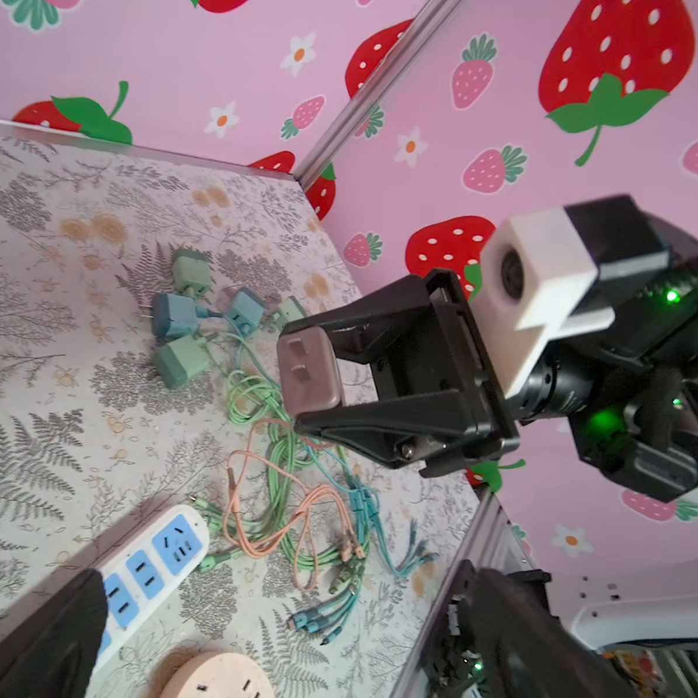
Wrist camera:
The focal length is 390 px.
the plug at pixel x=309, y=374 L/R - right
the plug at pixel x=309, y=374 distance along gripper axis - 11 centimeters
